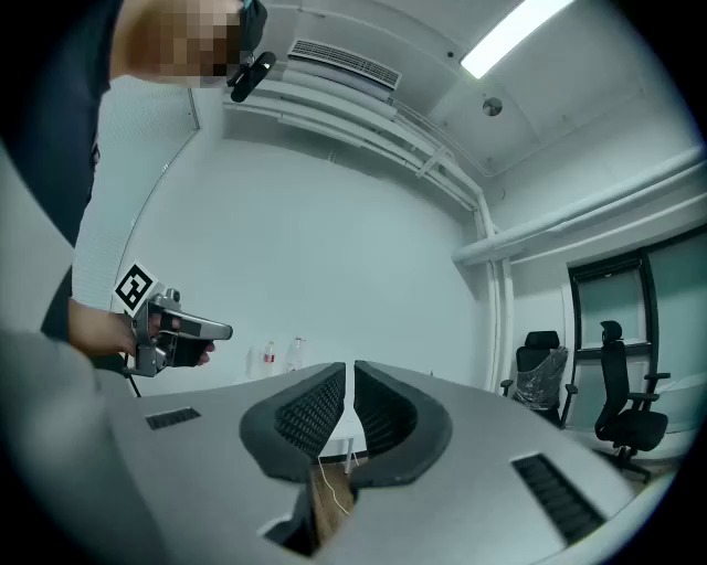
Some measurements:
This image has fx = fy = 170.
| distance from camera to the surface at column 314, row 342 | 3.6 feet |
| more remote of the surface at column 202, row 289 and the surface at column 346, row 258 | The surface at column 346, row 258 |
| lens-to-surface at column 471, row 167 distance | 5.5 feet |
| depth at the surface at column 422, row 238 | 5.6 feet |
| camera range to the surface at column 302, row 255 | 3.9 feet |
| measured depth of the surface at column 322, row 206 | 4.4 feet |
